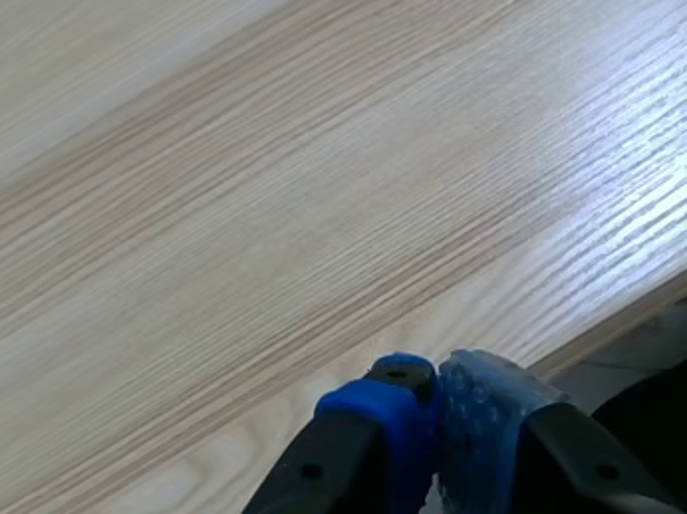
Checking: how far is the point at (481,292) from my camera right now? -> Approximately 237 mm.
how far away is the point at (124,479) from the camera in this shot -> Somewhere near 244 mm.
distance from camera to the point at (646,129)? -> It's about 249 mm away.
